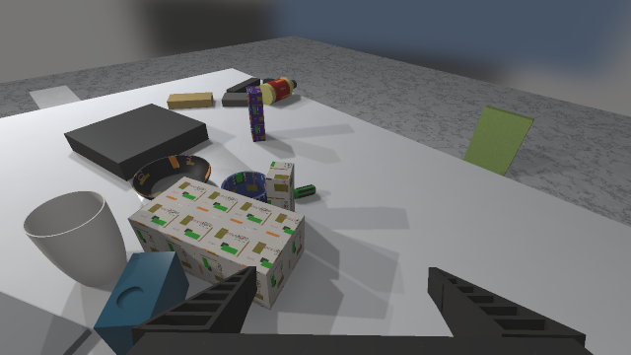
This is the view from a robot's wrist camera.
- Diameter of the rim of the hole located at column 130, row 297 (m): 0.026
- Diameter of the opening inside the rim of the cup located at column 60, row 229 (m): 0.080
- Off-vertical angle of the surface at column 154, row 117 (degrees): 90
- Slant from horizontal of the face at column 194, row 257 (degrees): 90
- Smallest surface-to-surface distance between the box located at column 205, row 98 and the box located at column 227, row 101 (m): 0.031
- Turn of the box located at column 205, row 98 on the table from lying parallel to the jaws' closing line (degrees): 15
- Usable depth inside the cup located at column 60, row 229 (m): 0.112
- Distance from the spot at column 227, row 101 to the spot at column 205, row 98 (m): 0.068
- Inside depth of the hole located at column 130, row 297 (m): 0.003
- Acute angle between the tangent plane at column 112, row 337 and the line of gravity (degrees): 0
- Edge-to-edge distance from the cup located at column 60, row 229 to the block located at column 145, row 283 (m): 0.045
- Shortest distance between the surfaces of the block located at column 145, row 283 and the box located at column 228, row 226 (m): 0.013
